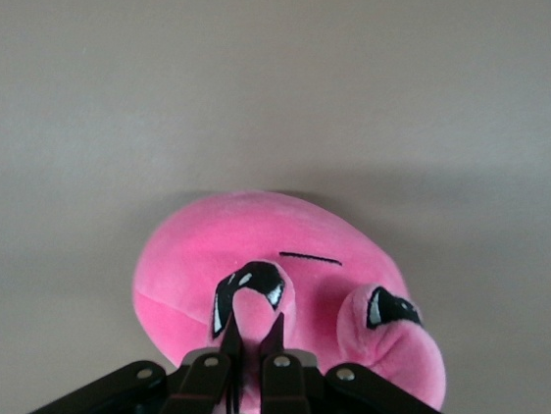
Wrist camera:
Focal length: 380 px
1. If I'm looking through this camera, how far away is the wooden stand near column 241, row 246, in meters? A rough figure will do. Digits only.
no wooden stand in view
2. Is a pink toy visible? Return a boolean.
true
